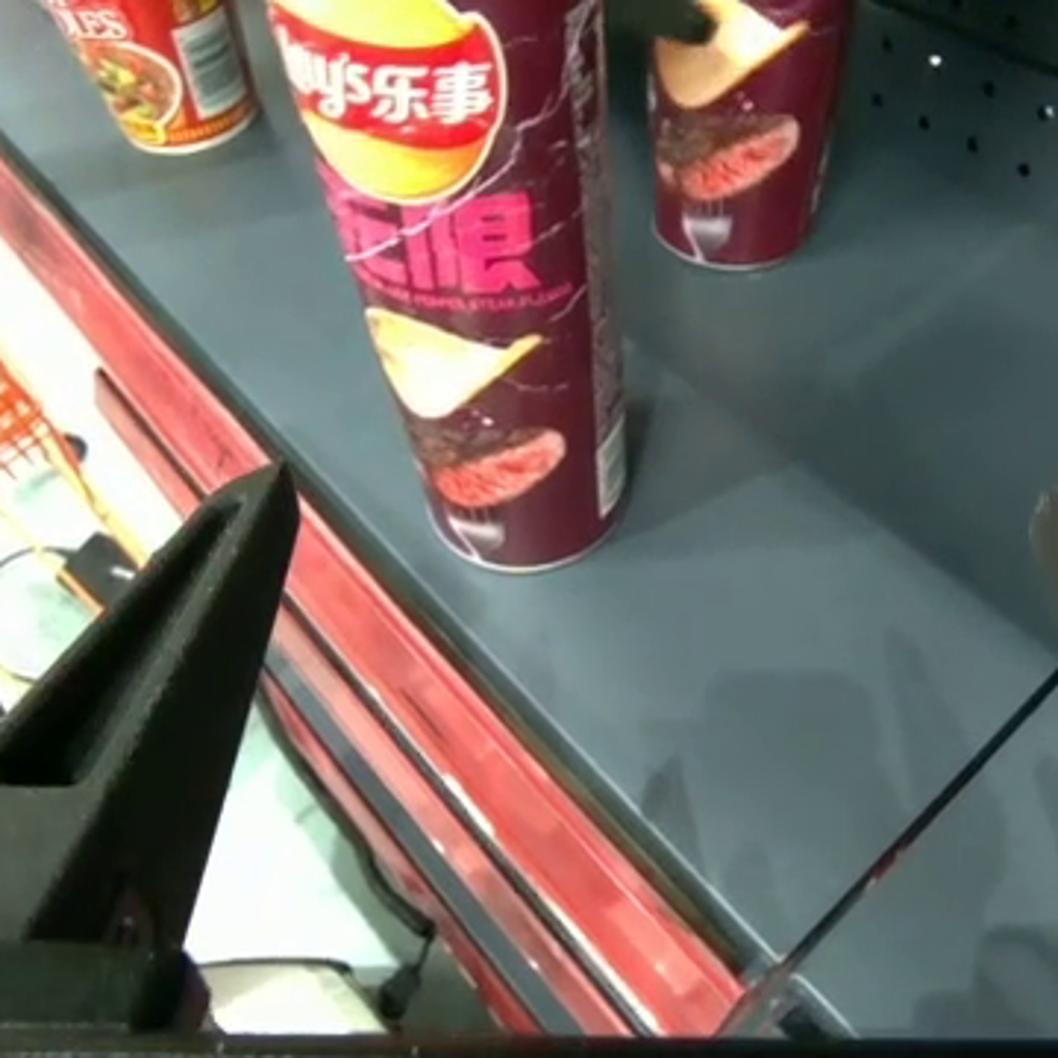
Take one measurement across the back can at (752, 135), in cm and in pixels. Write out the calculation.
Real size ≈ 6.5 cm
Edges: (653, 135), (830, 135)
Size in the image = 830 − 653 = 177 px
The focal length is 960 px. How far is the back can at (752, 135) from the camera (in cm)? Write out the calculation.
Depth = focal length × real size ÷ size in the image = 960 × 6.5 ÷ 177 = 35.3 cm
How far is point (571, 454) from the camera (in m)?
0.270
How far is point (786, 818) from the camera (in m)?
0.263
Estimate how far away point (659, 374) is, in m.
0.361
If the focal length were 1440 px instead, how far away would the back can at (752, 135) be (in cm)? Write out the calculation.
Depth = focal length × real size ÷ size in the image = 1440 × 6.5 ÷ 177 = 52.9 cm
